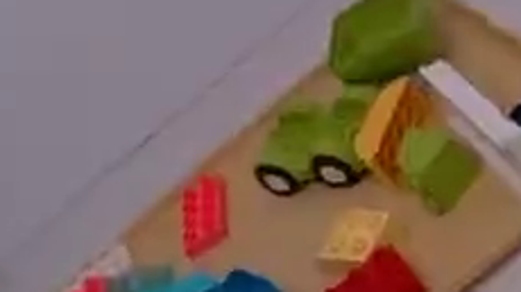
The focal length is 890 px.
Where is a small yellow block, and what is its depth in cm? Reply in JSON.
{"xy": [359, 229], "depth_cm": 47.5}
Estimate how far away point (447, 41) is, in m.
0.580
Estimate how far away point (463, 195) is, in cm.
47.2
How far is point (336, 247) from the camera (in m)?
0.476
